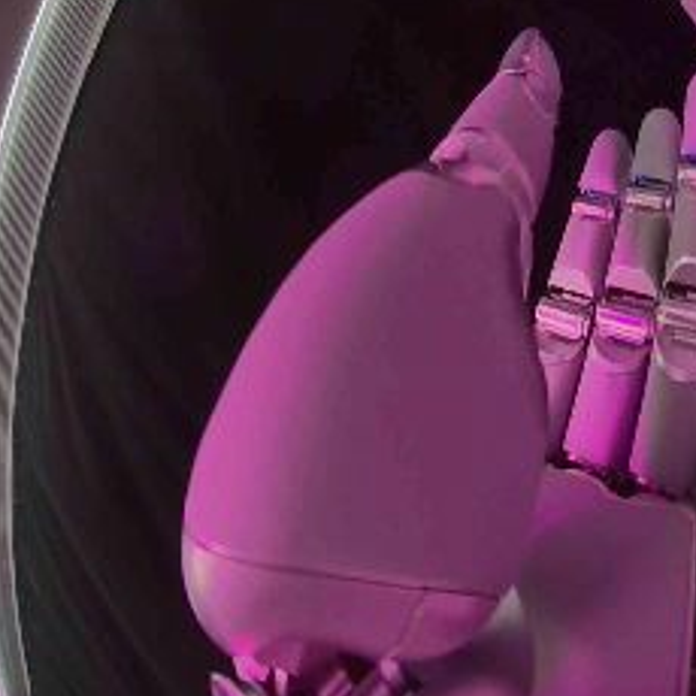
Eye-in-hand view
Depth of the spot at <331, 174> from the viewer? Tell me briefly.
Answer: Around 0.658 metres.
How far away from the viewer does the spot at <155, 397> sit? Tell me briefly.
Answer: Its depth is about 0.884 metres.
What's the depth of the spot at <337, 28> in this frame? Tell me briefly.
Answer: It's roughly 0.653 metres from the lens.
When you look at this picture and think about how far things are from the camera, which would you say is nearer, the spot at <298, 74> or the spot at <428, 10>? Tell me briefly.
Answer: the spot at <428, 10>
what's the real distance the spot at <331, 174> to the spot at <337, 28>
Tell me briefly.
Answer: About 0.223 metres apart.
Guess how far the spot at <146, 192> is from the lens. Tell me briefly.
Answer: Estimated at 0.902 metres.
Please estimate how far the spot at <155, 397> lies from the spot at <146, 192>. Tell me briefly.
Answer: Roughly 0.360 metres in a straight line.
